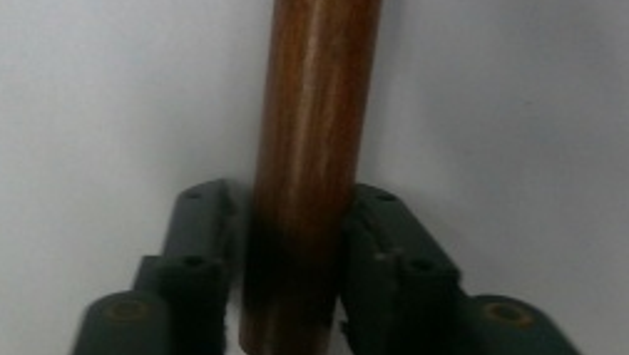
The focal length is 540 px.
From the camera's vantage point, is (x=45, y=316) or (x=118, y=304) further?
(x=45, y=316)

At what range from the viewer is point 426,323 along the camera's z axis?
0.242ft

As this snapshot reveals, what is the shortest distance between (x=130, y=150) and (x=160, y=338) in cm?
5.2

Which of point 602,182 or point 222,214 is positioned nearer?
point 222,214

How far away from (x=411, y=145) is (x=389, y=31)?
0.072 feet

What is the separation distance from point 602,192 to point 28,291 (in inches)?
4.66

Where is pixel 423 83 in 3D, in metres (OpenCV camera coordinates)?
(0.020, -0.018, 0.107)

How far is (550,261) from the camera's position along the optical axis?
0.118 m

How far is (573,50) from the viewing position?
11.0 centimetres

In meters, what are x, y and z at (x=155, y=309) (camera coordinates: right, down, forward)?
(-0.020, 0.017, 0.065)

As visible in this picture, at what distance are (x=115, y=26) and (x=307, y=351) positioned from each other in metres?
0.068

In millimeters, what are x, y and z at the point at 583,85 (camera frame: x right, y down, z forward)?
(50, -17, 111)

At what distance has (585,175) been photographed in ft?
0.378

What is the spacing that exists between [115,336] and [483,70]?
82 mm

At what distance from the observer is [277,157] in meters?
0.084

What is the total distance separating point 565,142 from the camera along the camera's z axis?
113mm

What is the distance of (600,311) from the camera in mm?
122

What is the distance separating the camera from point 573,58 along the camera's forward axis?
110mm

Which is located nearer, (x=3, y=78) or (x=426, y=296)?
(x=426, y=296)

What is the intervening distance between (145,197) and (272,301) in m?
0.036

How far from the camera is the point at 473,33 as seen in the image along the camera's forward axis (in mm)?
107
